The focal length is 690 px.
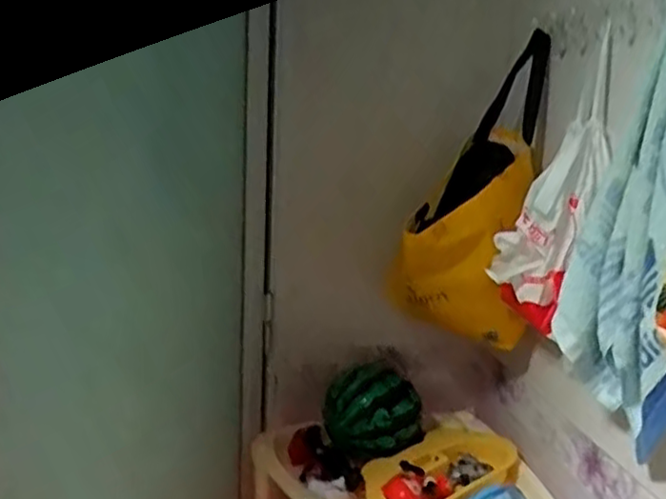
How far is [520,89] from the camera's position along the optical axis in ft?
3.325

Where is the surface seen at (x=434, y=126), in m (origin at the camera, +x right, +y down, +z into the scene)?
(0.210, -0.255, 1.425)

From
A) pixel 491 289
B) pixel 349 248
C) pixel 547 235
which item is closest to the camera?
pixel 547 235

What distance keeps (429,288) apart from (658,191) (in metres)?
0.336

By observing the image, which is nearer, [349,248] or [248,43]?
[248,43]

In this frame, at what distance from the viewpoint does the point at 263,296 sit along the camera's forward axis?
1.082m

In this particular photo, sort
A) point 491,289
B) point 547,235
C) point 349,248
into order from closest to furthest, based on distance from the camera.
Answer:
point 547,235 < point 491,289 < point 349,248

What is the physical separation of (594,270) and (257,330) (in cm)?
54.5

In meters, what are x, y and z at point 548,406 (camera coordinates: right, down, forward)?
(0.308, 0.224, 0.987)

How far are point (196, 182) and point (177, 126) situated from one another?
0.082 meters

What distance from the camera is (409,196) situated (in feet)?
4.535

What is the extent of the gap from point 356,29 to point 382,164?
0.827 ft

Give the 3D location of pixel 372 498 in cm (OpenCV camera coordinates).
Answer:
(5.3, 34.1, 94.5)

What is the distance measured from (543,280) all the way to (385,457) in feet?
1.188

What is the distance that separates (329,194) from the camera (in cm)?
119.8

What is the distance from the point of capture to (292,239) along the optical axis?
3.667ft

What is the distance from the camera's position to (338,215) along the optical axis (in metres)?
1.221

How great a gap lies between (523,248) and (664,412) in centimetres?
24.3

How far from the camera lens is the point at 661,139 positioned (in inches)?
26.47

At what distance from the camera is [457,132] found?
4.795 ft

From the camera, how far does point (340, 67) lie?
3.967 ft

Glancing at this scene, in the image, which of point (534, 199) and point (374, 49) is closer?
point (534, 199)

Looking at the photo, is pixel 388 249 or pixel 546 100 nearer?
pixel 546 100
